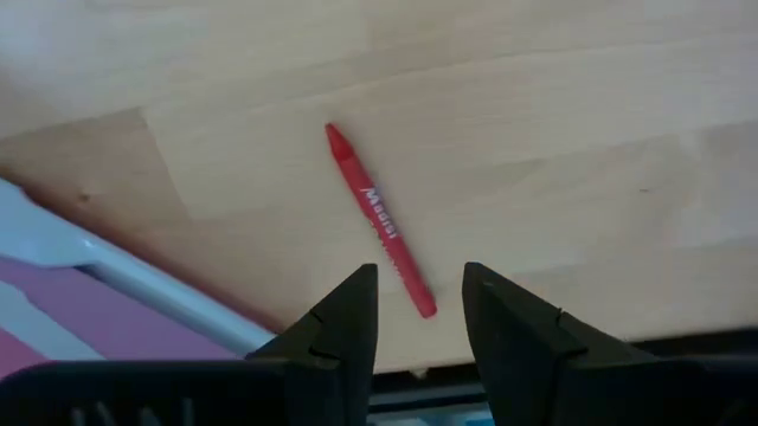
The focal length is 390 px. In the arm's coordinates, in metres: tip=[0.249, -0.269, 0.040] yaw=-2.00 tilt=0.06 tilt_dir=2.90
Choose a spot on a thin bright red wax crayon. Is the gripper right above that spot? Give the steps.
Thin bright red wax crayon: pixel (379, 221)
Spot straight below the gripper: (406, 215)
Gap right in the picture ≈ -0.011 m
Gap up in the picture ≈ -0.002 m
Picture right, in the arm's axes = (cos(yaw), sin(yaw)) = (cos(-2.00), sin(-2.00)) = (-0.416, -0.909)
Picture up, in the arm's axes = (-sin(yaw), cos(yaw)) = (0.909, -0.416)
Move = gap right · picture right + gap up · picture up = -0.011 · (-0.416, -0.909) + (-0.002) · (0.909, -0.416) = (0.003, 0.011) m
Target = tip + move = (0.249, -0.269) + (0.003, 0.011) = (0.252, -0.258) m
Distance to move = √(0.003² + 0.011²) = 0.011 m
Lined up (within 0.02 m)? 0.011 < 0.02, so yes
